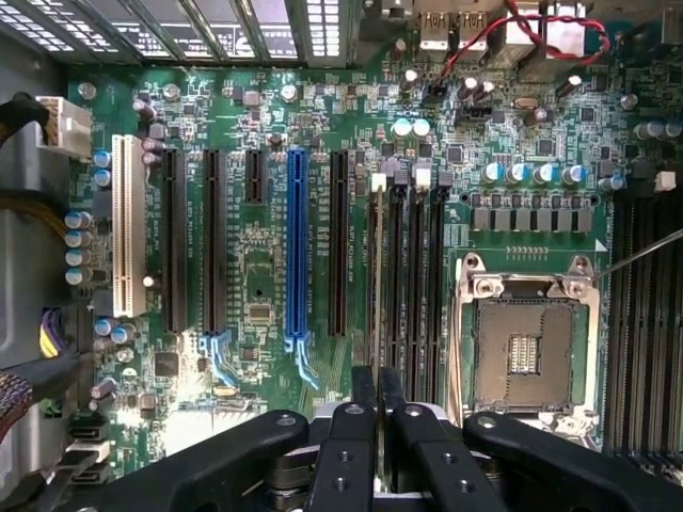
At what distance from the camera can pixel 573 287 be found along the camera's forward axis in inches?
8.09

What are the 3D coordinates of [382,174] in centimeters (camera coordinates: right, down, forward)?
(2.0, -4.0, 19.5)

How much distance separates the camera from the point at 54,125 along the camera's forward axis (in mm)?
180

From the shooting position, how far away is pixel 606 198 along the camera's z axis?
0.210 m

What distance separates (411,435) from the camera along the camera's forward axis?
98 mm

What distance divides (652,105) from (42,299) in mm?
312

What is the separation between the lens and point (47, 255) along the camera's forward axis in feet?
0.651

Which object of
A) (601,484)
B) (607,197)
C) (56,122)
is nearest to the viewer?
(601,484)

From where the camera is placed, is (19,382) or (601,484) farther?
(19,382)

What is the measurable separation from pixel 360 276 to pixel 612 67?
0.163 metres

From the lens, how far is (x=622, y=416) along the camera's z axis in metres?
0.216

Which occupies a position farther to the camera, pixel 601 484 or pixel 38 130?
pixel 38 130

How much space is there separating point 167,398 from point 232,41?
7.14 inches

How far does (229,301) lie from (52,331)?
0.075m

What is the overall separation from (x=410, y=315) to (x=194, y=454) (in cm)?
13.9

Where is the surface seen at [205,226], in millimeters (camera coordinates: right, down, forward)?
(-64, -16, 199)

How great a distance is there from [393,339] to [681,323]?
0.484ft

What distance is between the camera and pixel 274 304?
210 mm

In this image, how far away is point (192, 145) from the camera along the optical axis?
0.676 ft

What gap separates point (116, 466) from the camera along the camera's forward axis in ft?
0.696

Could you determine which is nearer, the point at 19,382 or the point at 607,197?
the point at 19,382

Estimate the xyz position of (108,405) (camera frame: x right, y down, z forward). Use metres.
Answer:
(-0.117, 0.073, 0.209)

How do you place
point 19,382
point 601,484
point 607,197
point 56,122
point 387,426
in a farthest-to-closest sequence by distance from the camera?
point 607,197
point 56,122
point 19,382
point 387,426
point 601,484
